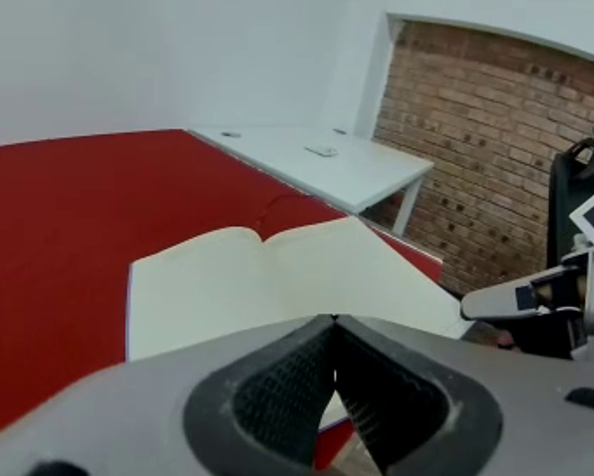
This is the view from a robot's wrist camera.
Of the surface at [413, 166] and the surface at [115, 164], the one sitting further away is the surface at [413, 166].
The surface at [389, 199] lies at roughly 1506mm from the camera.
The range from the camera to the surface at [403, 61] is 1149mm.
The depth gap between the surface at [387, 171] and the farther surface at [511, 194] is 275mm.
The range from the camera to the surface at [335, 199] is 511mm.
